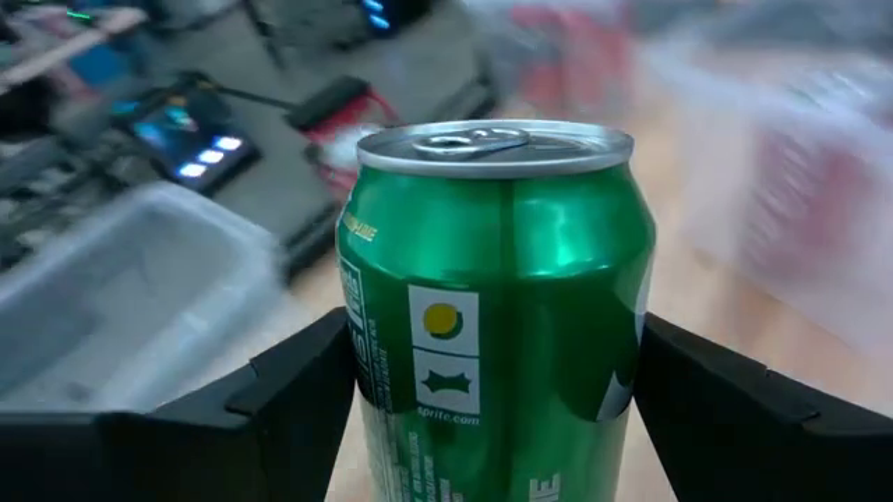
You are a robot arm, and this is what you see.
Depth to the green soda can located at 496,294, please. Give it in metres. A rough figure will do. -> 0.07m.
